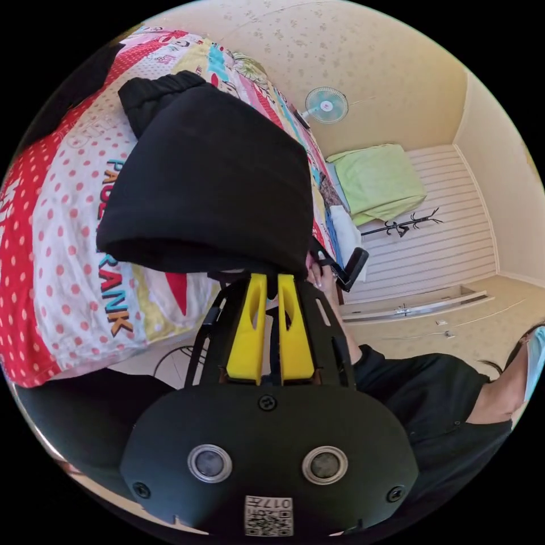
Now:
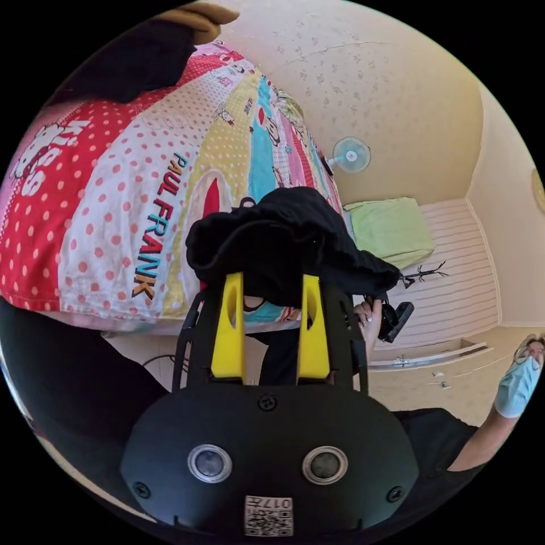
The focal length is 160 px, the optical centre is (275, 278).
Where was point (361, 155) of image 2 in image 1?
[337, 106]
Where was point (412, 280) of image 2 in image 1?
[406, 228]
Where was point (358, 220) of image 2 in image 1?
[343, 172]
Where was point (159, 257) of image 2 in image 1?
[122, 288]
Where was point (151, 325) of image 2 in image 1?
[143, 349]
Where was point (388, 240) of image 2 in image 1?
[377, 189]
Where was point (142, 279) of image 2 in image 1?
[115, 316]
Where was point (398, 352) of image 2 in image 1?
[399, 300]
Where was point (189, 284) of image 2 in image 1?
[164, 302]
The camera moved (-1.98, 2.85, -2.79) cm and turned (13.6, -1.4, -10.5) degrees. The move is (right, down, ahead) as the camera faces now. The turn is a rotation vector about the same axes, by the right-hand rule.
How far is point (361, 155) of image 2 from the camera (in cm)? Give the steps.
Same point in image 1: (337, 106)
Lens distortion: too large to triangulate
Depth by eye ≈ 101.5 cm
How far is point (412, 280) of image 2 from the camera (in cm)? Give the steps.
Same point in image 1: (406, 228)
Lens distortion: too large to triangulate
Depth by eye ≈ 165.9 cm
